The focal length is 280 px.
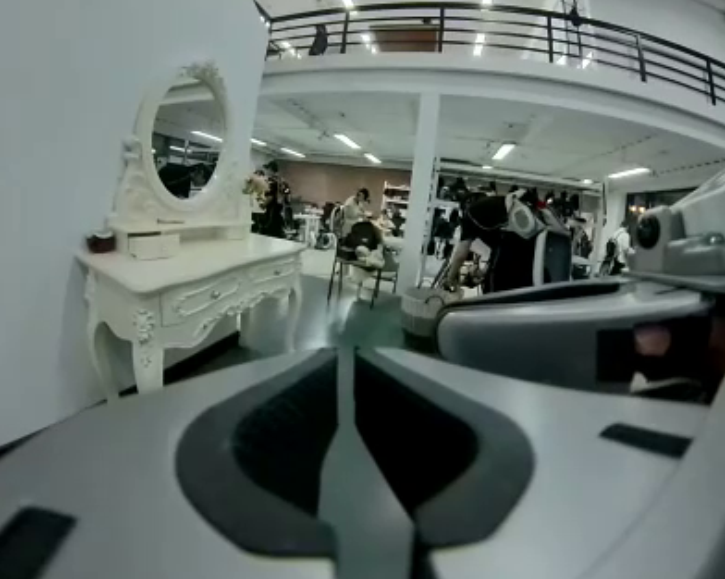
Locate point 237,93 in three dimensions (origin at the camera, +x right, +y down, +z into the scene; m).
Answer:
(-0.676, -1.022, 1.153)

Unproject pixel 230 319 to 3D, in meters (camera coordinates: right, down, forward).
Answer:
(-0.886, 0.228, 1.808)

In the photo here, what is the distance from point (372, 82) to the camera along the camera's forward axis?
8.782 ft

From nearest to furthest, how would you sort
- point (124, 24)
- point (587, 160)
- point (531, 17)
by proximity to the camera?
point (124, 24) < point (531, 17) < point (587, 160)

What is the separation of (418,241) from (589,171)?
3.625 meters

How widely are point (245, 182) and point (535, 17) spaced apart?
4.096 meters

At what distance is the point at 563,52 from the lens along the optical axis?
2218mm

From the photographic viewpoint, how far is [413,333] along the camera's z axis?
235.8 centimetres

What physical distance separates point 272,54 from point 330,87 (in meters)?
1.254

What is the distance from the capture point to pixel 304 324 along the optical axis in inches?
94.94

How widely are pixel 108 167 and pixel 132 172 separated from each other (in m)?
0.104

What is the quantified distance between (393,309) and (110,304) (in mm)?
2485

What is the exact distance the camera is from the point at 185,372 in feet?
4.823

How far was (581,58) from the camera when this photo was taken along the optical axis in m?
2.225

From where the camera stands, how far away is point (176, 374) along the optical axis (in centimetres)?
142.4

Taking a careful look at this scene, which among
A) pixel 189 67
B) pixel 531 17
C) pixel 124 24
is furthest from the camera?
pixel 531 17

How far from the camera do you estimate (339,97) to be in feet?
9.977

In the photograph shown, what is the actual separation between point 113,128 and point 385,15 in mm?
3667

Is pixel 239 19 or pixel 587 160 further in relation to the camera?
pixel 587 160

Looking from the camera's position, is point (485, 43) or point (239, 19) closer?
point (239, 19)

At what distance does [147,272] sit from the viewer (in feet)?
2.339

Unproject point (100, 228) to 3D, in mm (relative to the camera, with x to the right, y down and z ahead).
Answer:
(-934, -163, 747)
